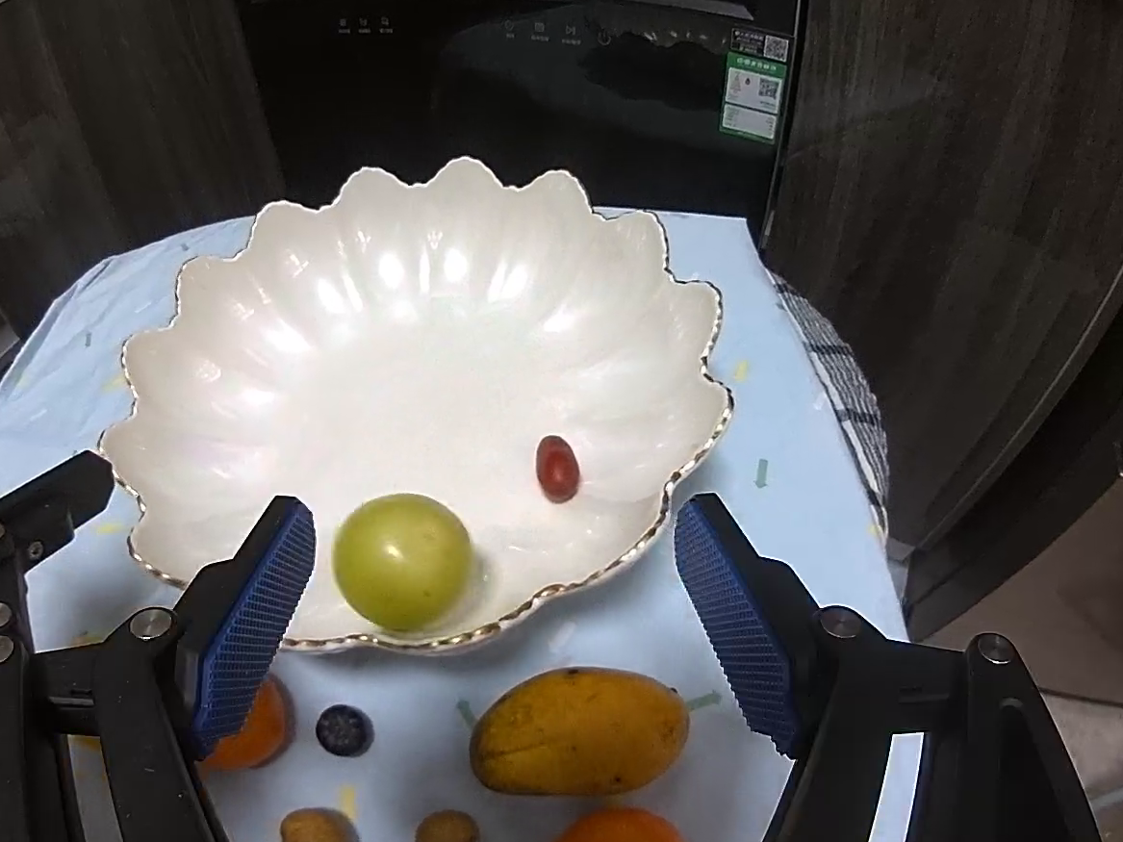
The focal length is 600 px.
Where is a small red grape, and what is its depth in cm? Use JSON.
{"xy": [557, 464], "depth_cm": 25.3}
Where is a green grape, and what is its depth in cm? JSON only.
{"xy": [401, 551], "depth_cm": 18.3}
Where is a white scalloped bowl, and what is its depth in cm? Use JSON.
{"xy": [396, 338], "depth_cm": 34.0}
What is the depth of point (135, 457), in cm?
23.0
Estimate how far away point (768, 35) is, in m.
0.34
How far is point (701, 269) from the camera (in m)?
0.36
